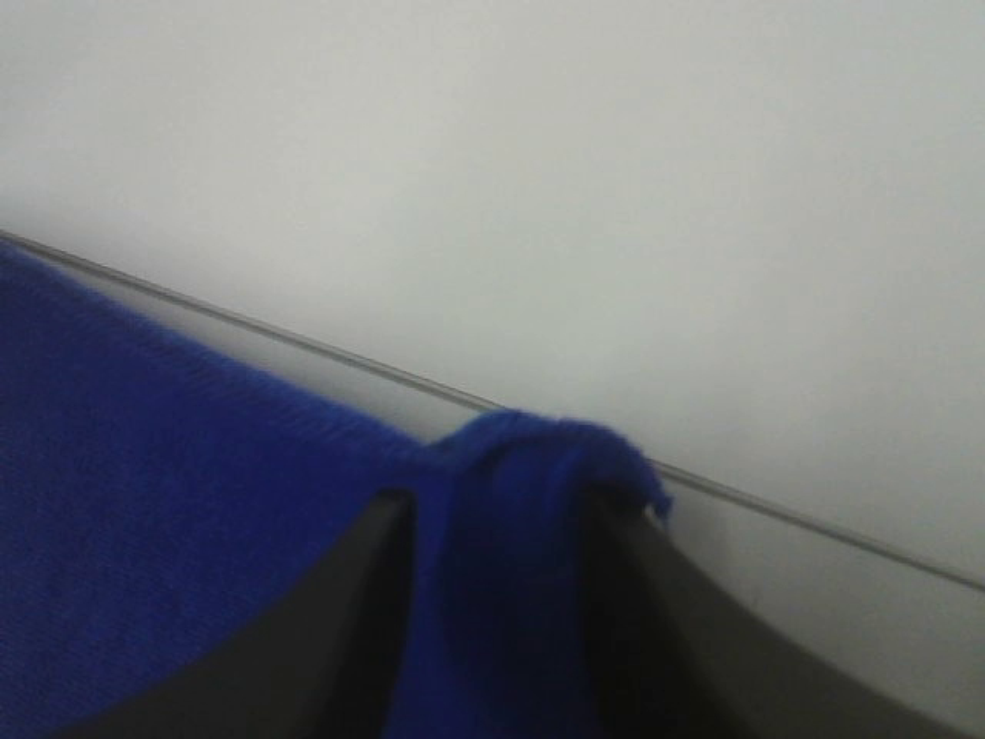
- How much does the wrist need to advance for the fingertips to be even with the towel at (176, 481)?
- around 0.054 metres
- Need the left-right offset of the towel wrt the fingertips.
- 0.071 metres to the left
